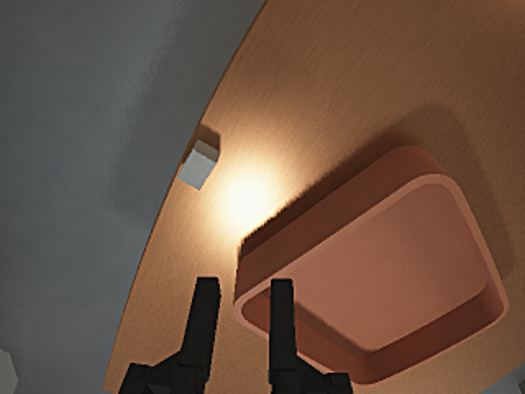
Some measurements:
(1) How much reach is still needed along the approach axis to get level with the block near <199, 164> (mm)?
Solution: ~133 mm.
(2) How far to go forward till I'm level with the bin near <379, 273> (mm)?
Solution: ~153 mm.
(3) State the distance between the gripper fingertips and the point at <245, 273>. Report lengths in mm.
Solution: ~177 mm.
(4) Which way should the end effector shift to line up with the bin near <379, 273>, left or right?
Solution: Right.
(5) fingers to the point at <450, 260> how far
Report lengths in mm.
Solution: ~289 mm.
